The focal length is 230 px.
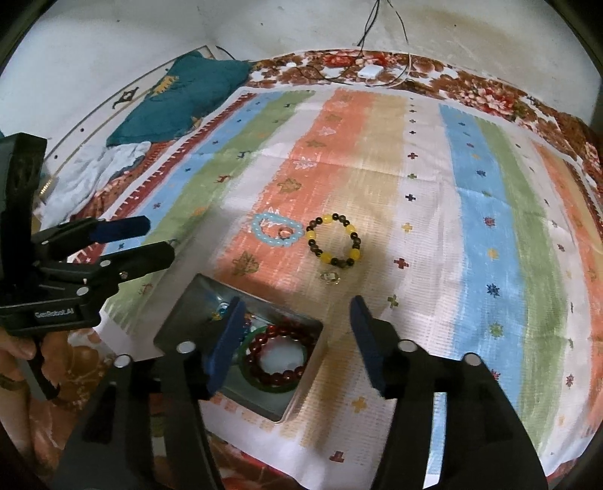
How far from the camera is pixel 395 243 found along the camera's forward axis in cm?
28.1

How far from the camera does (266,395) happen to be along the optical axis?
0.645ft

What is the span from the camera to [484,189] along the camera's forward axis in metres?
0.303

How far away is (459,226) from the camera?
0.274 metres

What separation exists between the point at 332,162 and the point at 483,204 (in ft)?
0.905

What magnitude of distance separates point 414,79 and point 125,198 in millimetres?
964

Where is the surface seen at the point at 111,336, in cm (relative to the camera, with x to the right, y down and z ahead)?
(-28.7, 13.6, 24.5)

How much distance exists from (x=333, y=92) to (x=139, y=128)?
26.31 inches

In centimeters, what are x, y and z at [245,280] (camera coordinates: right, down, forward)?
(-7.0, 4.2, 28.5)

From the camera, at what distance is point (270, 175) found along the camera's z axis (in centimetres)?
39.5

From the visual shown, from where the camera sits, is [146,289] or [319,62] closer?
[146,289]

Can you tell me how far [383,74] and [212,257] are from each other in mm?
841

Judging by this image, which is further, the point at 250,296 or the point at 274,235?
the point at 274,235

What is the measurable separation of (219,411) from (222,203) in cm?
31.3

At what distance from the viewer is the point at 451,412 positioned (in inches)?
1.79

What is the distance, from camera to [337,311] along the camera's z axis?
0.804ft

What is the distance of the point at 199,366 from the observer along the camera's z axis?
0.222ft

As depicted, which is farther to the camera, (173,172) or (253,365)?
(173,172)

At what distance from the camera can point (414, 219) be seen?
0.296 metres

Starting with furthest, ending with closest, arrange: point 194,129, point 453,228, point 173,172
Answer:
point 194,129 > point 173,172 > point 453,228

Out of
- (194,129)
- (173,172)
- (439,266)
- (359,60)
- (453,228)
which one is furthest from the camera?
(359,60)

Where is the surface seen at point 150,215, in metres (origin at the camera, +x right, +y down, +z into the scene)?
(-0.305, -0.065, 0.397)

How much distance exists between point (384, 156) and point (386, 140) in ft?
0.204
